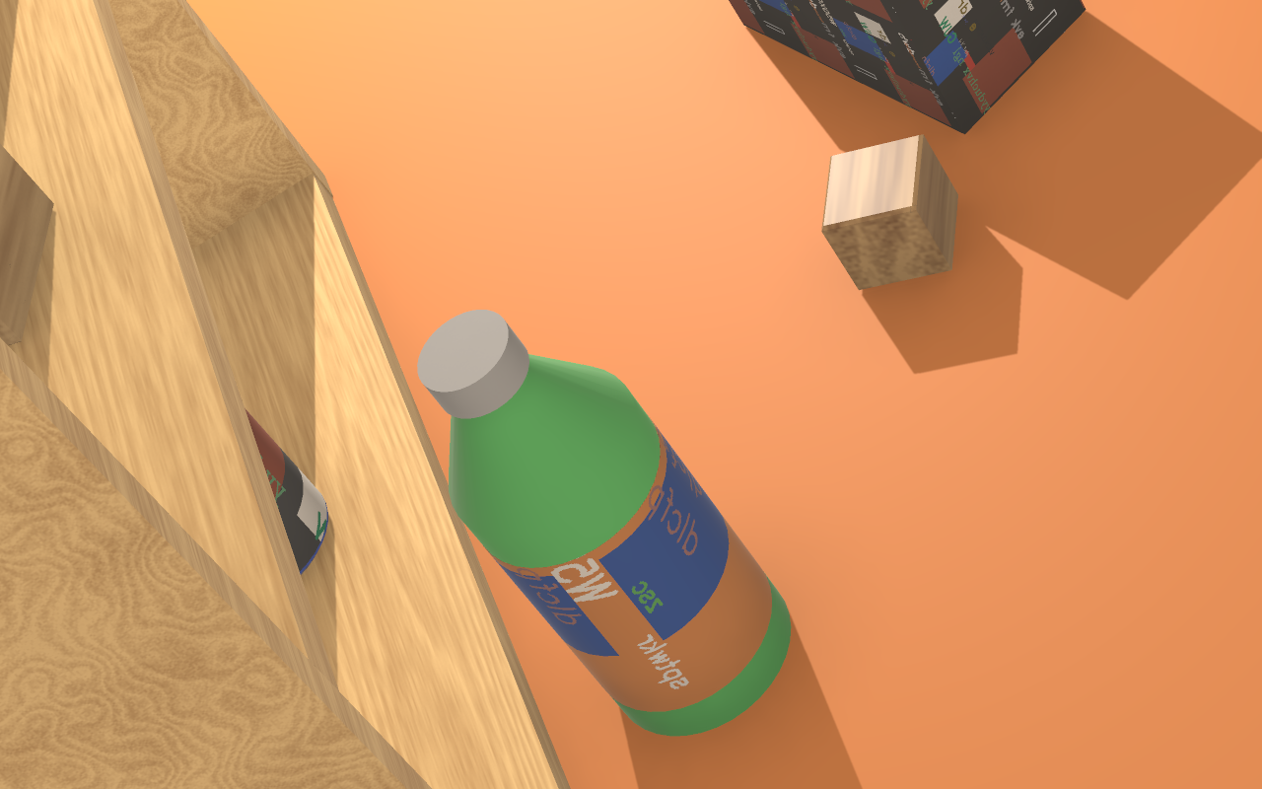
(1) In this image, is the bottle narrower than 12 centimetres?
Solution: yes
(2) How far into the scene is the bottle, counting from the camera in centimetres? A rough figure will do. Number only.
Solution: 89
